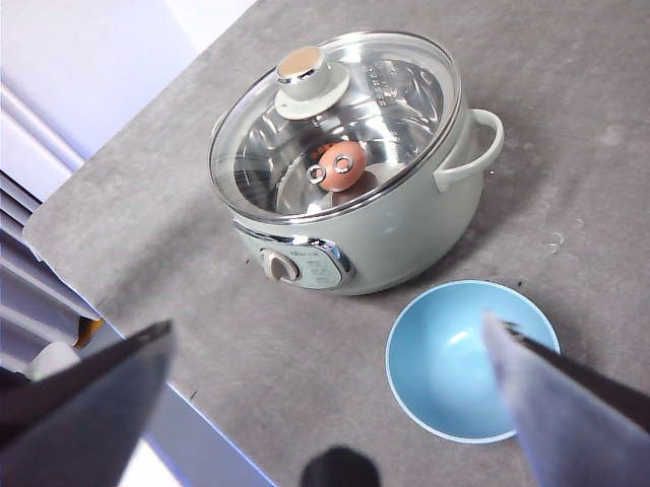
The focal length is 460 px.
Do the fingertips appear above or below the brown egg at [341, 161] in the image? below
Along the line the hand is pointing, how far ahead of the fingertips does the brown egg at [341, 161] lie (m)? 0.326 meters
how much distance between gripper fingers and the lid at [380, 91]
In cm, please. 37.6 centimeters
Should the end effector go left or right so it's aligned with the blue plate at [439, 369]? right
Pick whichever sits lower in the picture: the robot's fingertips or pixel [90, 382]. pixel [90, 382]
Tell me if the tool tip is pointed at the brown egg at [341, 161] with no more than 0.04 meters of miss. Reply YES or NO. YES
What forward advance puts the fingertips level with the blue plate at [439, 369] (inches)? 7.5 inches
